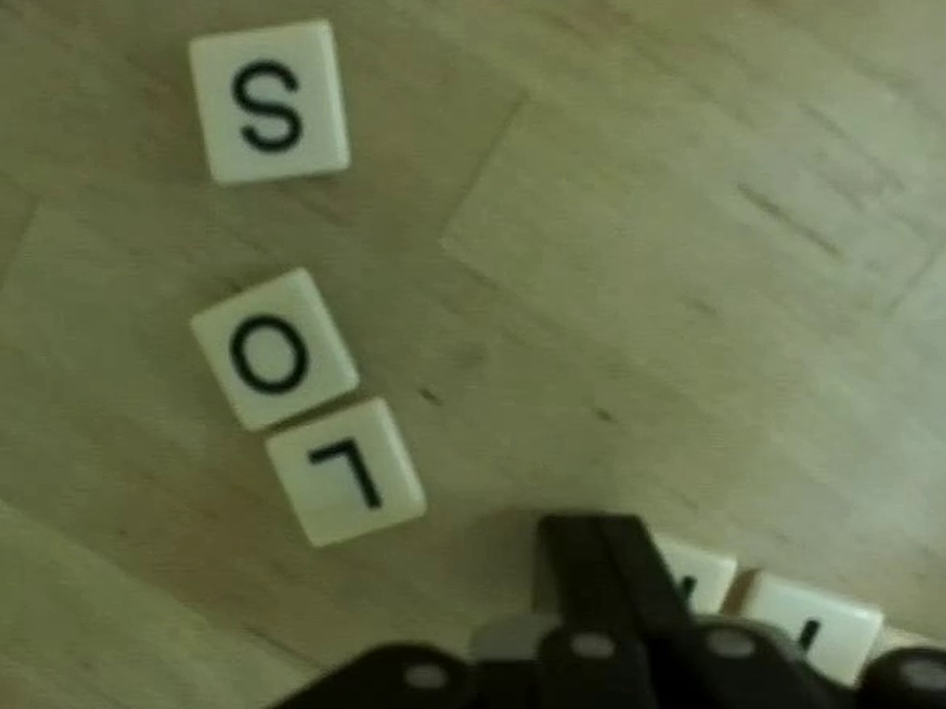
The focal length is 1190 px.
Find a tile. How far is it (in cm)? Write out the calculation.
Position in the image: (271, 104)
Edges: (259, 30), (280, 179)
Apparent span = √((280 − 259)² + (179 − 30)²) = 150 px
Physical span ≈ 1.9 cm
Depth = focal length × physical span / apparent span = 1190 × 1.9 / 150 = 15.1 cm
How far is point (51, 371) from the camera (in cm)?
17.7
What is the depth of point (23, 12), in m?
0.158
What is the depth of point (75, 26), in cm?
15.8
